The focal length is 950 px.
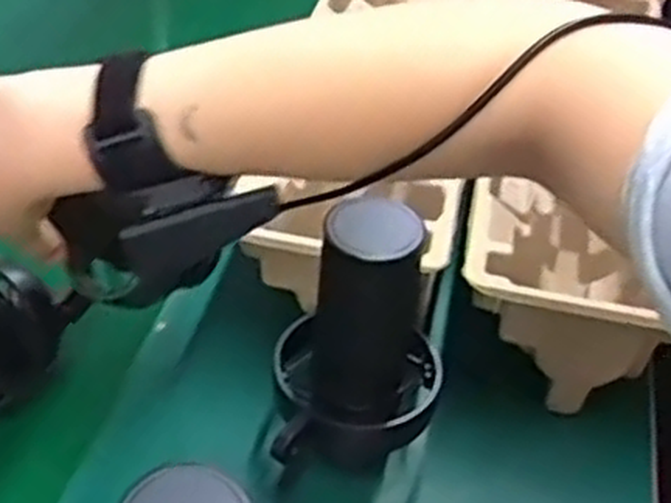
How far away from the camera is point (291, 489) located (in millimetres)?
572

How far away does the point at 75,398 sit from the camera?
2.070 feet

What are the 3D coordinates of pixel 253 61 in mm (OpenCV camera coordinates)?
(-33, -77, 382)

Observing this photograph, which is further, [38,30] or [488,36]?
[38,30]

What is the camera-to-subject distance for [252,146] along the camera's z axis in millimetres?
386

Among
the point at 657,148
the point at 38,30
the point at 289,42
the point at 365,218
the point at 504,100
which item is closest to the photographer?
the point at 657,148

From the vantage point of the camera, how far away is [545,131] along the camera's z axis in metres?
0.344

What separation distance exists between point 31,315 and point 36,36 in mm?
1588

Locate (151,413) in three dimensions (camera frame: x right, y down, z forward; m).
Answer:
(-0.125, 0.110, 0.641)

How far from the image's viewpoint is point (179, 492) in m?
0.367

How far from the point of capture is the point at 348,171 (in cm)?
38.9

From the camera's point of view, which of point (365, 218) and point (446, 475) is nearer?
point (365, 218)

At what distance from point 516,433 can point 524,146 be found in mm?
310

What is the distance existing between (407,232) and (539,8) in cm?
17.1

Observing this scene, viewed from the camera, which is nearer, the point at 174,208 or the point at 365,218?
the point at 174,208

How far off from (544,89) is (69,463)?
0.423 metres

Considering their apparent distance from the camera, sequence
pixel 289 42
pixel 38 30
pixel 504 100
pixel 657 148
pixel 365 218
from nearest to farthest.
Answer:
pixel 657 148
pixel 504 100
pixel 289 42
pixel 365 218
pixel 38 30

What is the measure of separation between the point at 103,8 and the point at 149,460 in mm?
1602

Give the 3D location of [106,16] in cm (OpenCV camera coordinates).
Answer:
(-49.5, -50.9, 204.1)

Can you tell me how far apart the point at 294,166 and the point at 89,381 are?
31.5cm

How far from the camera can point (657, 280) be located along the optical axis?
0.313 meters

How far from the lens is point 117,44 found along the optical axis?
2.100m

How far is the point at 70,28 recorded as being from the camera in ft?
6.701
